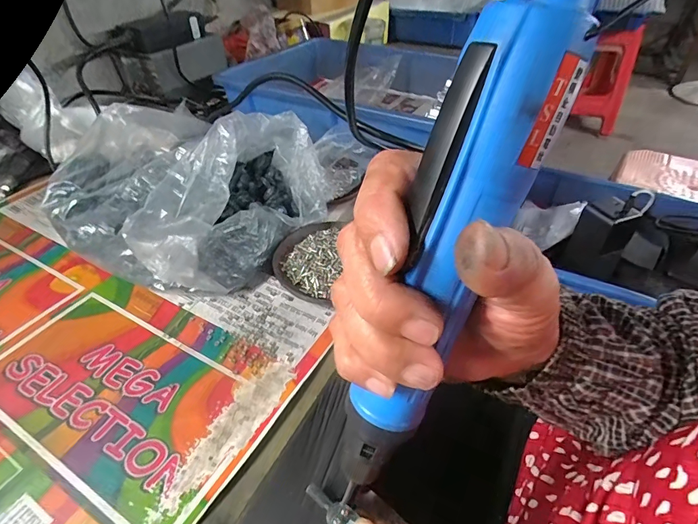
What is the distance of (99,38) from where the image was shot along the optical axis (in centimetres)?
63.1

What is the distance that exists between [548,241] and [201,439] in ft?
1.700

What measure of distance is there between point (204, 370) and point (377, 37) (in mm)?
817

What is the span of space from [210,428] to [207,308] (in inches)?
4.49

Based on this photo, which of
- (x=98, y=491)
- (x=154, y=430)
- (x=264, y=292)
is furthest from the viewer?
(x=264, y=292)

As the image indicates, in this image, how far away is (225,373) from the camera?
30.1 centimetres

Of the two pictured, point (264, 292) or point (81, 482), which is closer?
point (81, 482)

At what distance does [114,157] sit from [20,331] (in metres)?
0.223

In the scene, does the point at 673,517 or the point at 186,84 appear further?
the point at 186,84

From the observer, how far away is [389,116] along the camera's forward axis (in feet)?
1.612

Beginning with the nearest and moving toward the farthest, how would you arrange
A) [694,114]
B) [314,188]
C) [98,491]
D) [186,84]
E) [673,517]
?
1. [673,517]
2. [98,491]
3. [314,188]
4. [186,84]
5. [694,114]

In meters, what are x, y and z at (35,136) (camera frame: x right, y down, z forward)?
(-0.399, -0.160, 0.505)

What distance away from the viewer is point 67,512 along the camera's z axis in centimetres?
23.1

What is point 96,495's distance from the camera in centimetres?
23.8

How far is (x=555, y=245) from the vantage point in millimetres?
573

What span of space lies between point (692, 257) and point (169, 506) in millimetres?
724

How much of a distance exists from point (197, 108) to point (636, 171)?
902 millimetres

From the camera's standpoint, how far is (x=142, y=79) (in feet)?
2.133

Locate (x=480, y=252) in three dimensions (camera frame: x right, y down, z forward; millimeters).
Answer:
(34, -2, 101)

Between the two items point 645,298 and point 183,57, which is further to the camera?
point 183,57

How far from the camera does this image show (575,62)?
0.106 metres

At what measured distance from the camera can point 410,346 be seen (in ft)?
0.447

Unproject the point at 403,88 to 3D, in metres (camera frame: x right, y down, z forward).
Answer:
(0.113, -0.360, 0.825)
